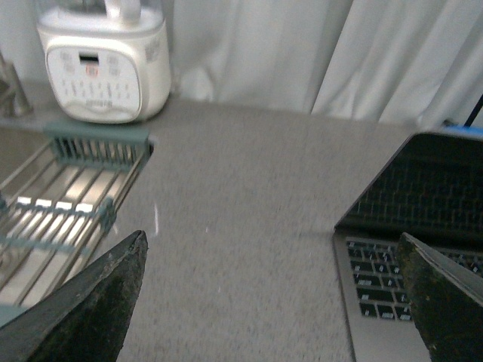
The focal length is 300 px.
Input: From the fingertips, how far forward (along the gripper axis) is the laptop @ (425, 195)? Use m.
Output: Projected onto the approach axis, the distance from the fingertips to the laptop @ (425, 195) comes to 0.183m.
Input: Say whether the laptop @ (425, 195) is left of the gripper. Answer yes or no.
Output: no
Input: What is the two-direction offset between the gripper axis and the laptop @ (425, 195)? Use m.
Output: The alignment correction needed for the laptop @ (425, 195) in the gripper's frame is 0.180m right and 0.097m down.
